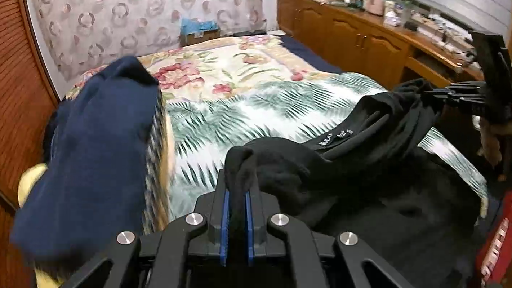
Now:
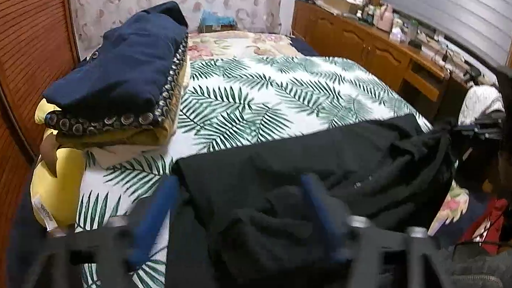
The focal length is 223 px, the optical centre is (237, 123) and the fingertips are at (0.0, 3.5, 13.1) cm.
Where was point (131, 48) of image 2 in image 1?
[86, 163]
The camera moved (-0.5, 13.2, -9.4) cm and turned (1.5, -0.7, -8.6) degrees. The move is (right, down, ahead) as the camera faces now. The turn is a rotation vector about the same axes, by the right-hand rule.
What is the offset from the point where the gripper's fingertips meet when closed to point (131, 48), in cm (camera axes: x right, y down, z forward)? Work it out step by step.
In image 1: (86, 163)
Lens distortion: too large to triangulate
Depth by eye ≈ 27.8 cm
Right of the camera ≈ -14.9 cm
Down from the camera ≈ -10.6 cm
Offset = (right, down, depth) - fingertips = (-14.9, -10.6, 27.8) - (0.0, 3.5, 13.1) = (-14.9, -14.1, 14.7) cm
Between the fingers? no
